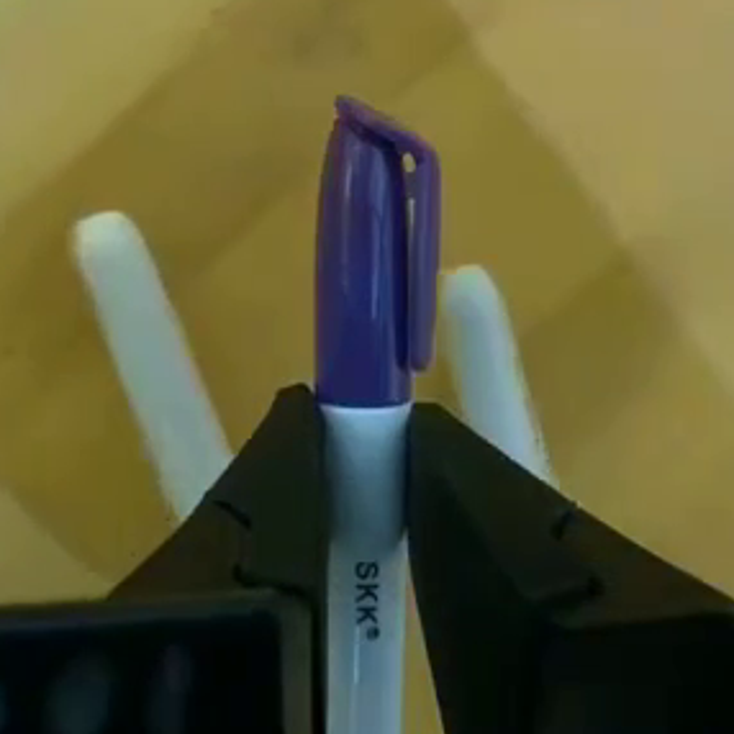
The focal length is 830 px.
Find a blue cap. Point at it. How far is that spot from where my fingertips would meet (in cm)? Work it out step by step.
Where the fingertips would meet: pixel (376, 438), depth ≈ 11.0 cm
Blue cap: pixel (381, 198), depth ≈ 10.2 cm
Forward = object depth − fingertip depth = 10.2 − 11.0 = -0.8 cm
Right of the fingertips ≈ 0.0 cm
Down from the fingertips ≈ -3.1 cm
Straight-line distance = √(forward² + right² + down²) = √((-0.8)² + 0.0² + (-3.1)²) = 3.2 cm
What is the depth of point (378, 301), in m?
0.10
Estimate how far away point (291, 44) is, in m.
0.13
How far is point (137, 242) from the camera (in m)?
0.13
